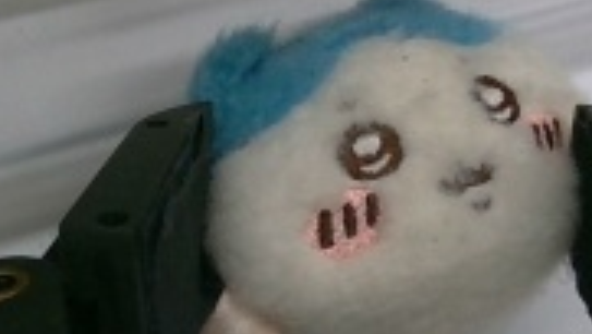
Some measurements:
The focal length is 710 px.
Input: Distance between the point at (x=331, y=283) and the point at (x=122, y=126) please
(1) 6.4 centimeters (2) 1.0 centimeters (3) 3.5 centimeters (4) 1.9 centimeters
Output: (1)
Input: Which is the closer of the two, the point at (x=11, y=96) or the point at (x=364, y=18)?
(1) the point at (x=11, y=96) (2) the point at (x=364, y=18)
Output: (2)
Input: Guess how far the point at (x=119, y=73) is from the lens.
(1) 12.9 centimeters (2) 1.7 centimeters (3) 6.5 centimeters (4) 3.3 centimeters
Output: (1)
